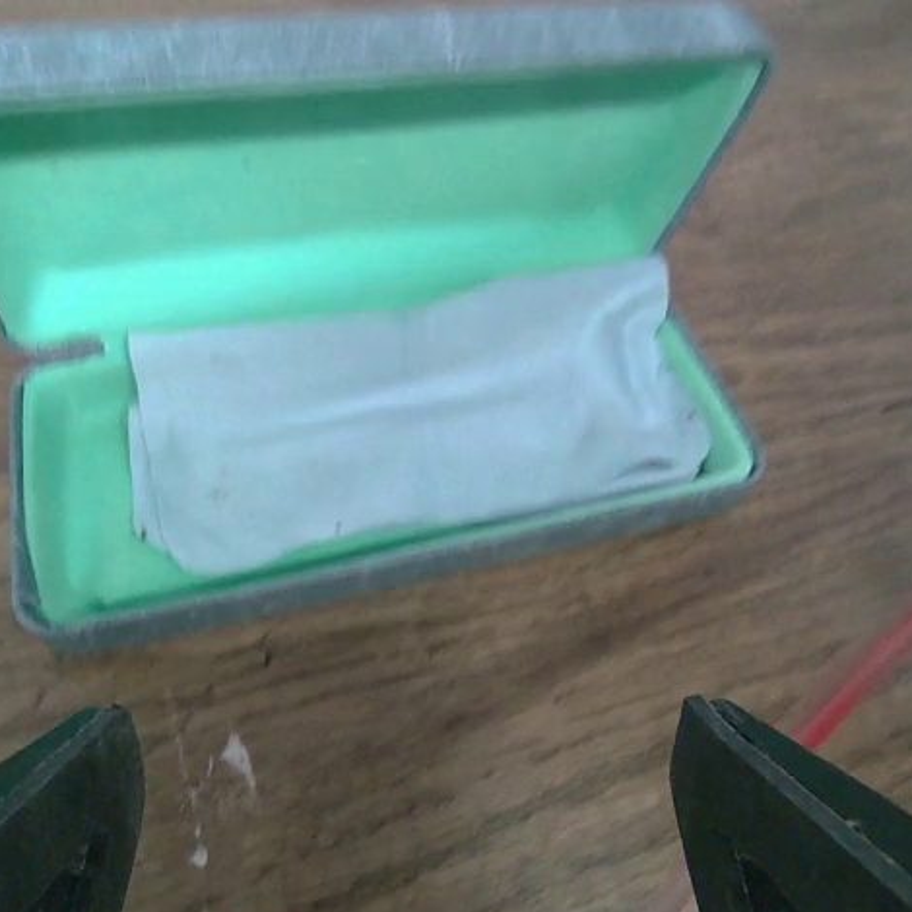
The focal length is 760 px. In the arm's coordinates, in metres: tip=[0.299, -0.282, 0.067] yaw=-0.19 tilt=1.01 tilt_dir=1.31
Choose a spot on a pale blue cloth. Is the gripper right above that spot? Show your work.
Pale blue cloth: pixel (396, 418)
Spot straight below the gripper: (375, 818)
Error right in the image ≈ 0.003 m
Error up in the image ≈ 0.087 m
Image right, in the arm's axes = (cos(yaw), sin(yaw)) = (cos(-0.19), sin(-0.19)) = (0.982, -0.189)
Image up, in the arm's axes = (-sin(yaw), cos(yaw)) = (0.189, 0.982)
Move = error right × image right + error up × image up = 0.003 × (0.982, -0.189) + 0.087 × (0.189, 0.982) = (0.019, 0.085) m
Target = tip + move = (0.299, -0.282) + (0.019, 0.085) = (0.318, -0.197) m
Distance to move = √(0.019² + 0.085²) = 0.087 m
Lined up (within 0.02 m)? 0.087 ≥ 0.02, so no
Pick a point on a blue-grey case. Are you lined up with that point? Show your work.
Blue-grey case: pixel (359, 313)
Spot straight below the gripper: (375, 818)
Error right in the image ≈ -0.007 m
Error up in the image ≈ 0.106 m
Image right, in the arm's axes = (cos(yaw), sin(yaw)) = (cos(-0.19), sin(-0.19)) = (0.982, -0.189)
Image up, in the arm's axes = (-sin(yaw), cos(yaw)) = (0.189, 0.982)
Move = error right × image right + error up × image up = -0.007 × (0.982, -0.189) + 0.106 × (0.189, 0.982) = (0.013, 0.105) m
Target = tip + move = (0.299, -0.282) + (0.013, 0.105) = (0.312, -0.177) m
Distance to move = √(0.013² + 0.105²) = 0.106 m
Lined up (within 0.02 m)? 0.106 ≥ 0.02, so no
